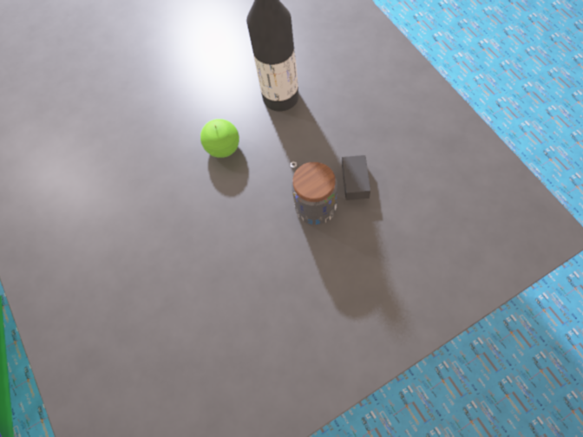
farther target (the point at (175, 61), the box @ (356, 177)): the point at (175, 61)
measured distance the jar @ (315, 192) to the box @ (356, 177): 140 mm
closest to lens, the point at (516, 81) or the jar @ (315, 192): the jar @ (315, 192)
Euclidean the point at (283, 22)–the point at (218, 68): 327 mm
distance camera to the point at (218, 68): 1178 mm
